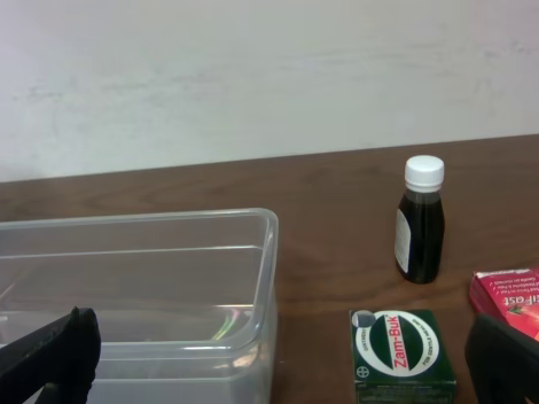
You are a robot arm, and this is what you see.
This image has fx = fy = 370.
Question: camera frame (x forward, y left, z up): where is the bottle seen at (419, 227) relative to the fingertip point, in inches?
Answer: (8.5, -4.5, 0.6)

